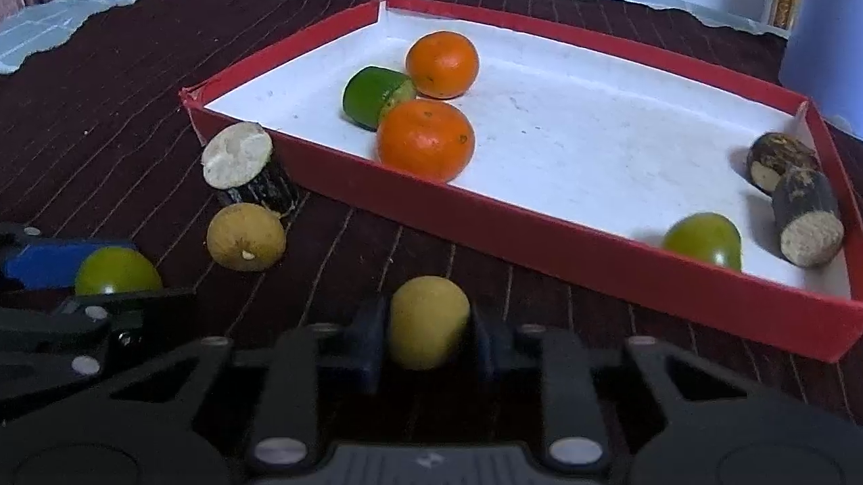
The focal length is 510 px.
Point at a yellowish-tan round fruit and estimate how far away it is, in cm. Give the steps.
Pixel: (429, 308)
Edges: (426, 369), (432, 276)
Span in the image = √((432 − 426)² + (369 − 276)²) = 93 px
Physical span ≈ 2.6 cm
Distance = focal length × physical span / span in the image = 510 × 2.6 / 93 = 14.3 cm
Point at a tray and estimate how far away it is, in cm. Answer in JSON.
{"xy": [601, 137], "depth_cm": 26.9}
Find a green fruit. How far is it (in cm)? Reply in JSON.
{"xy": [710, 238], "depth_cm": 16.0}
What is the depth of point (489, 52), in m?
0.350
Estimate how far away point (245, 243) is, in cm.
17.9
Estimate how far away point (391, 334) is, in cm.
13.0
